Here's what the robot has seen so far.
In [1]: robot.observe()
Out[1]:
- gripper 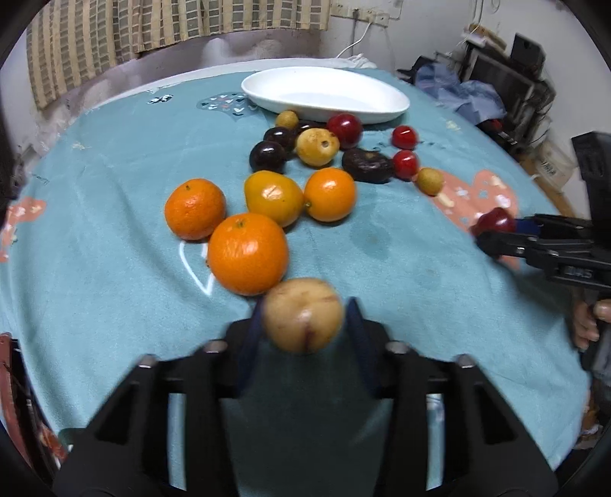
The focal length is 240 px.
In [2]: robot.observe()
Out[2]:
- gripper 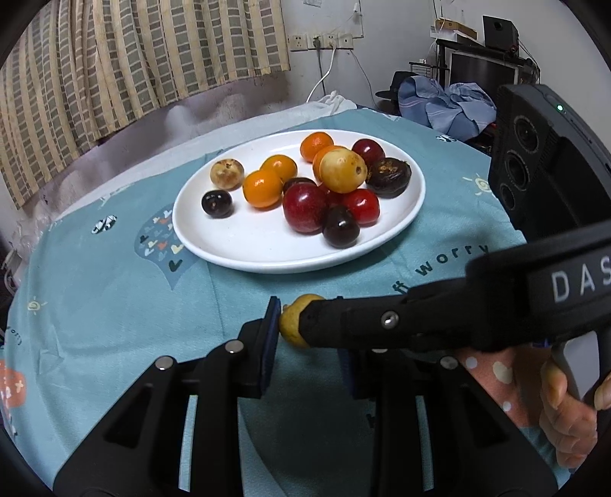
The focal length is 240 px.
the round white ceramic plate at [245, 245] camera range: 19.7 cm
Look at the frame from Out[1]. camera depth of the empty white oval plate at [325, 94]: 33.6 cm
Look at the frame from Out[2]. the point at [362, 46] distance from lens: 87.0 cm
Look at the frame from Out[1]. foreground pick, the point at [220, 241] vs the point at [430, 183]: The point at [220, 241]
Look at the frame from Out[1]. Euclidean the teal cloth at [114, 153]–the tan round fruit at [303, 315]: 31.3 cm
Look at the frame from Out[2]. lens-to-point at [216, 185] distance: 26.0 cm
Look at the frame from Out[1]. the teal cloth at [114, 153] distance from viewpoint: 21.5 cm
